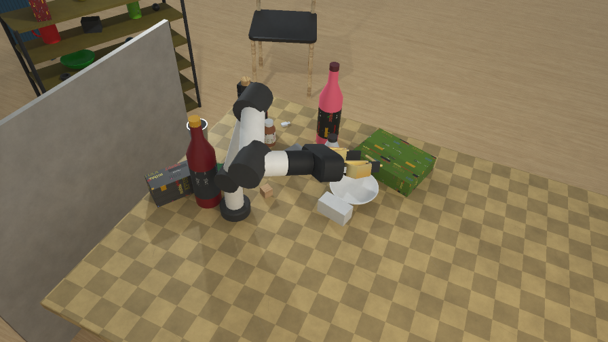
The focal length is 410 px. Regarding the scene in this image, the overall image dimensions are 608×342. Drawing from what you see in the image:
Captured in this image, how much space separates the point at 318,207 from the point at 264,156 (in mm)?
433

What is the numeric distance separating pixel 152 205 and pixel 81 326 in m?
0.367

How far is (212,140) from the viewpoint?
142.3cm

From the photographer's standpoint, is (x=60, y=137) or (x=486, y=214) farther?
(x=60, y=137)

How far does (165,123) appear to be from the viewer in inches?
71.13

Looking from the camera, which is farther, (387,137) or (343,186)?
(387,137)

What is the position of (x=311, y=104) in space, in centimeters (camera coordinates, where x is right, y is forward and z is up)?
(5.5, 291.2, 47.1)

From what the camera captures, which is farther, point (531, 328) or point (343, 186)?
point (343, 186)

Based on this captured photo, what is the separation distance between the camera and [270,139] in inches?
54.55

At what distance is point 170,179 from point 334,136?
0.497 meters

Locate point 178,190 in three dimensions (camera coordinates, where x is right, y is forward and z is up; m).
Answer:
(-0.367, 1.205, -0.056)

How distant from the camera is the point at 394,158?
1.309m

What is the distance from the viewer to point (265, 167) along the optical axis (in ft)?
2.650

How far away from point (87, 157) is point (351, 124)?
945 mm

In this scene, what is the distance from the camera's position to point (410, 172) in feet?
4.153

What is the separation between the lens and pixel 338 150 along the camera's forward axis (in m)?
0.928

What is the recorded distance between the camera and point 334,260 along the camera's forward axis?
1100 millimetres
